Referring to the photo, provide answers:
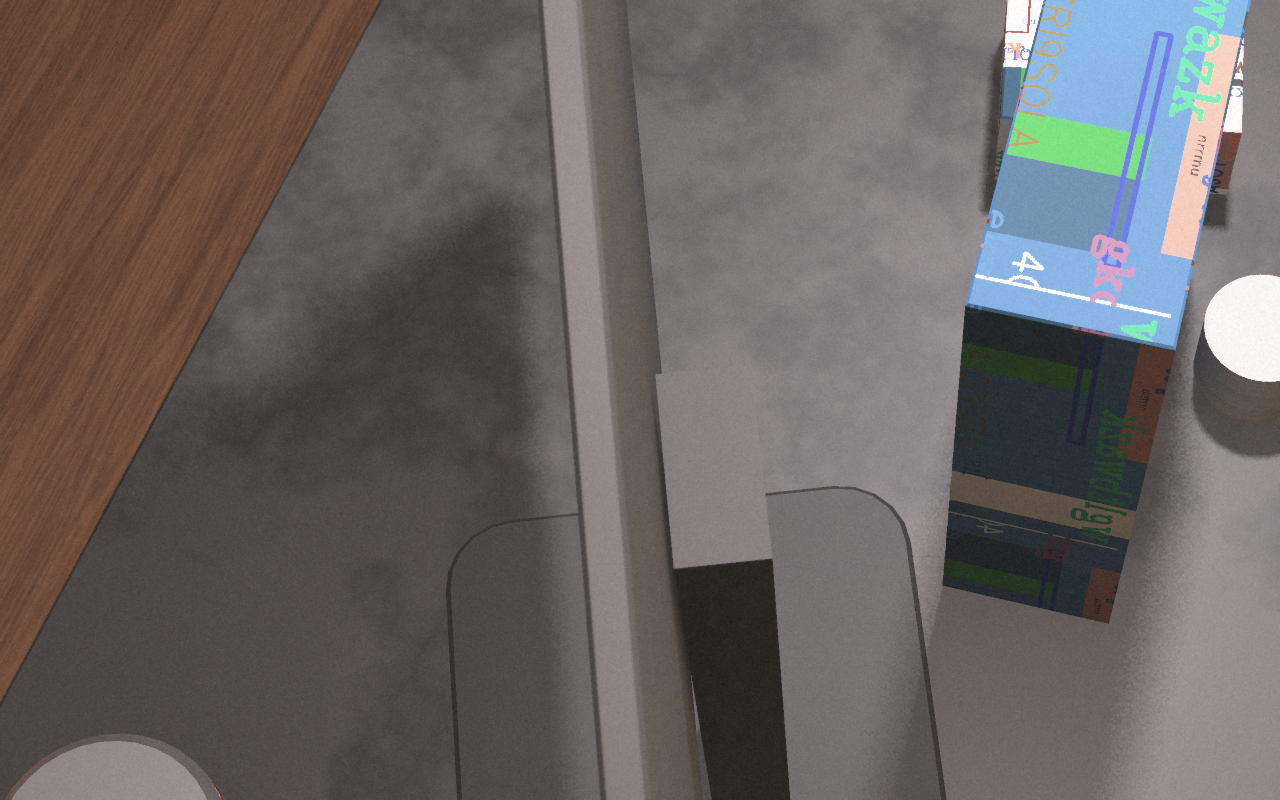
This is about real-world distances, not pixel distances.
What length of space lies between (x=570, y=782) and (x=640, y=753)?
51.0 centimetres

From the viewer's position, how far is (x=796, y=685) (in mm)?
932

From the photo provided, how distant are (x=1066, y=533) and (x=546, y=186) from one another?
0.892ft

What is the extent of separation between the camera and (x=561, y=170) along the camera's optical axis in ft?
1.531

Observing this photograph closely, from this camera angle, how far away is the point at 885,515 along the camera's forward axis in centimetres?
95.8

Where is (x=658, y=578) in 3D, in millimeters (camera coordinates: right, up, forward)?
(4, -39, 577)

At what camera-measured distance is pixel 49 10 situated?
6.515 feet

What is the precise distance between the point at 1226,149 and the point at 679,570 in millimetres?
407

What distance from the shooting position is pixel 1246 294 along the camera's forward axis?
3.148 feet

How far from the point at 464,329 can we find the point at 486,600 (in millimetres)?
117

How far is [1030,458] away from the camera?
0.838 m

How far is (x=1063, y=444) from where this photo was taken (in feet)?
2.698

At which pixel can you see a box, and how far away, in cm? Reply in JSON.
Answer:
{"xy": [1083, 294], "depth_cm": 75.7}

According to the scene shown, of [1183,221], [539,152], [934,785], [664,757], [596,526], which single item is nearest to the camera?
[596,526]

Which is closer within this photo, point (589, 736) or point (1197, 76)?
point (1197, 76)

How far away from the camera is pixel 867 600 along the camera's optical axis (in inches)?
37.17

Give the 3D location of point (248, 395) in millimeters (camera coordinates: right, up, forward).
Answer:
(-150, 2, 1010)

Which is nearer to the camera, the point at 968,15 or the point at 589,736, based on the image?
the point at 589,736
